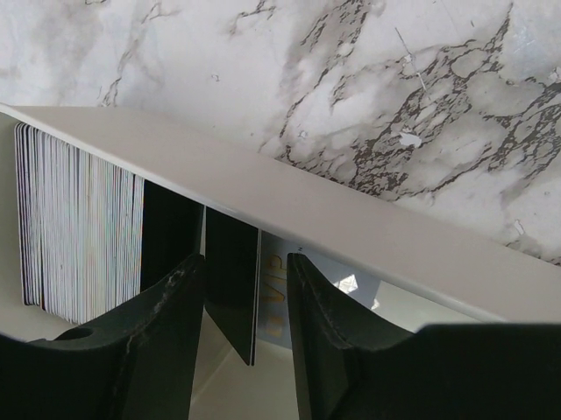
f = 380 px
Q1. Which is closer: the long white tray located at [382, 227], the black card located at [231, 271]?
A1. Between the long white tray located at [382, 227] and the black card located at [231, 271], the lens is nearest to the long white tray.

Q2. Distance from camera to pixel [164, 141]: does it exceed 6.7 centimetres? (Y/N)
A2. Y.

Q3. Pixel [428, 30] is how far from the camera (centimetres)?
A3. Looking through the camera, pixel [428, 30] is about 15.1 centimetres away.

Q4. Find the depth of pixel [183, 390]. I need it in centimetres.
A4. Seen from the camera, pixel [183, 390] lies at a depth of 10.1 centimetres.

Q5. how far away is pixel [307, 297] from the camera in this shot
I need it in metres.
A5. Looking through the camera, pixel [307, 297] is about 0.100 metres away.

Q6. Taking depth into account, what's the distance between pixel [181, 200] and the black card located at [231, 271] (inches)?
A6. As the crow flies, pixel [181, 200] to the black card located at [231, 271] is 1.7 inches.

